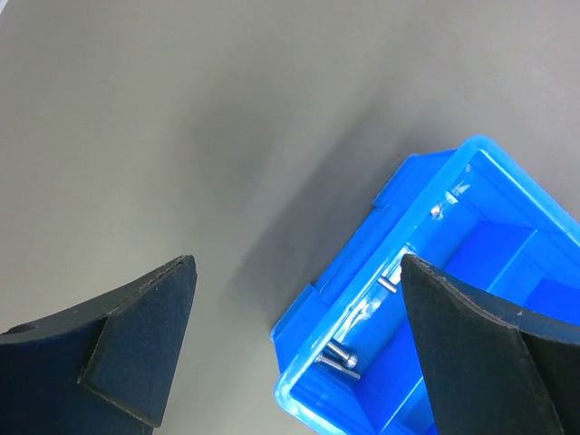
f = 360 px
As for the point at column 514, row 372 and the point at column 145, row 154, the farther away is the point at column 145, row 154.
The distance of the point at column 339, row 312 from the point at column 170, row 169 is about 15.9 centimetres.
The straight-line distance between the point at column 543, row 40 and the point at column 304, row 118 is 21.7 centimetres.
Taking depth into account, the point at column 362, row 330 and the point at column 145, row 154 are 21.6 centimetres apart.
In terms of distance to the camera, between the point at column 339, row 312 and the point at column 543, row 40 the larger belongs to the point at column 543, row 40.
In camera coordinates, the point at column 170, row 169 has a depth of 26.0 centimetres.
Measured from the camera, the point at column 362, row 330 is 28.8 centimetres away.
The depth of the point at column 304, row 118 is 27.2 centimetres.
